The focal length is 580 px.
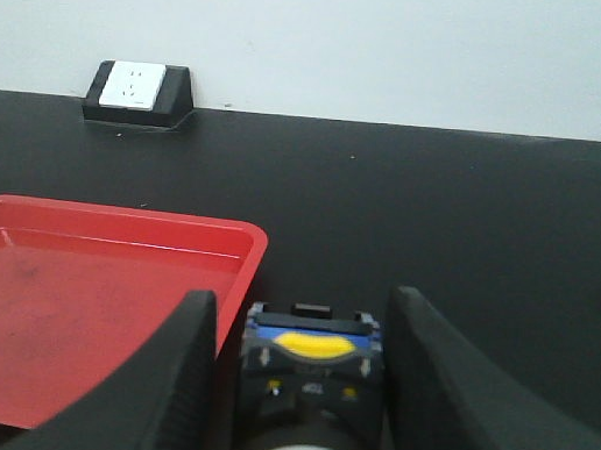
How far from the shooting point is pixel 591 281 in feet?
1.833

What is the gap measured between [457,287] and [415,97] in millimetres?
390

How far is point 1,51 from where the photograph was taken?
37.90 inches

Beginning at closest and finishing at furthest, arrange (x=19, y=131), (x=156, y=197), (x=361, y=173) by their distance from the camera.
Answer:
(x=156, y=197)
(x=361, y=173)
(x=19, y=131)

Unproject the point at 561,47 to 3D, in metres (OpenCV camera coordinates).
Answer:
(0.352, -0.240, 0.768)

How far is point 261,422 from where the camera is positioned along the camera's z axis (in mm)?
75

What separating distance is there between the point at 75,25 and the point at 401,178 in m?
0.580

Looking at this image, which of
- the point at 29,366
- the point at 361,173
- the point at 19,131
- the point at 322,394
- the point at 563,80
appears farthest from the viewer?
the point at 19,131

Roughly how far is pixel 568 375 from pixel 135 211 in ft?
1.408

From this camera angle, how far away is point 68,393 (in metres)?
0.442

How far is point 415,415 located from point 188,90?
88.5 centimetres

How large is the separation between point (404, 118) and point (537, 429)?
829mm

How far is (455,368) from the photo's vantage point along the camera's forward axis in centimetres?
8.9

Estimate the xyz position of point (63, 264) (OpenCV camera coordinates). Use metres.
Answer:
(-0.234, 0.039, 0.576)

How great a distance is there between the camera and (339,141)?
0.826 m

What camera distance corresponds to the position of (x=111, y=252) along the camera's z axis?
0.593m

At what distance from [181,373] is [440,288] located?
48.8 centimetres

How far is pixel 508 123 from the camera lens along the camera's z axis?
0.842 meters

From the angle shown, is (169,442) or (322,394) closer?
(169,442)

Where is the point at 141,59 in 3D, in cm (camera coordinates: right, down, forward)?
(-25.5, -26.6, 91.4)

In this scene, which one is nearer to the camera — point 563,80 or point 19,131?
point 563,80

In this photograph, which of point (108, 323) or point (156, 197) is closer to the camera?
point (108, 323)

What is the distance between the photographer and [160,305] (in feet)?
1.725
